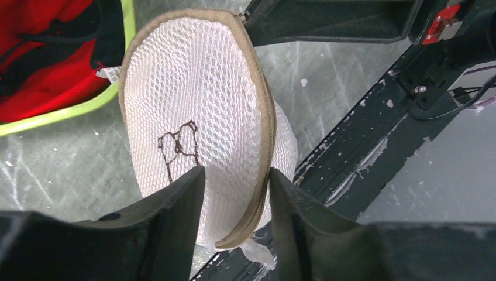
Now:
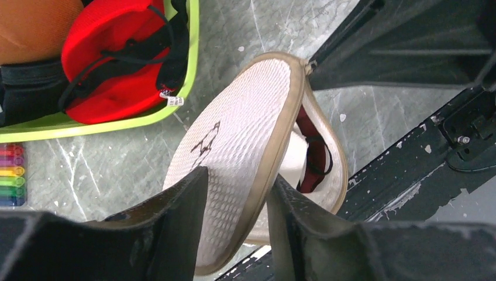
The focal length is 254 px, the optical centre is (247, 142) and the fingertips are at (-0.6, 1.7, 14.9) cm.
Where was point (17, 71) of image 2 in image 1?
out of view
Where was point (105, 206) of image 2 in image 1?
[61, 215]
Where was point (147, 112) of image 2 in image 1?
[87, 98]
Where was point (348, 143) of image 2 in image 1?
[313, 108]
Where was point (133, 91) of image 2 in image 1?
[67, 80]
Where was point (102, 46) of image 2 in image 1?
[19, 29]
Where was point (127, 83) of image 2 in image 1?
[60, 72]
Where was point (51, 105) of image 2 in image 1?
out of view
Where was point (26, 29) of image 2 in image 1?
out of view
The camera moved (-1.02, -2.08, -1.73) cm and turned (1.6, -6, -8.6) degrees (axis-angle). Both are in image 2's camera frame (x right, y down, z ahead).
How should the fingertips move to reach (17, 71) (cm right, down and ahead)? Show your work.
In image 1: out of view, so can't triangulate
Estimated depth ≈ 23.2 cm
Right of the camera ≈ -21.4 cm
Down from the camera ≈ -6.6 cm
From the fingertips = (right, down, depth) − fingertips = (-21.4, -6.6, 23.2) − (-0.6, 1.7, 14.9) = (-20.8, -8.3, 8.3) cm
Between the fingers? no
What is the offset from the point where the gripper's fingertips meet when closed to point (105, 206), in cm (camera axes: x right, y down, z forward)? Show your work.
In image 1: (61, 215)
Lens distortion: small
With the camera's turn undone = (61, 215) rotated by (-1.6, 6, 8.6) degrees = (89, 192)
Parallax in x = 89 − 105 = -16 px
Pixels from centre = 89 − 247 = -158 px
Depth = (focal length × move right − pixels from centre × move ahead) / parallax = (254 × (-1.02) − (-158) × (-1.73)) / (-16) = (-259.08 − 273.34) / (-16) = -532.42 / (-16) = 33.3 cm
Right of the camera ≈ -18.9 cm
Down from the camera ≈ 8.5 cm
From the fingertips = (right, down, depth) − fingertips = (-18.9, 8.5, 33.3) − (-0.6, 1.7, 14.9) = (-18.3, 6.8, 18.4) cm
Between the fingers? no
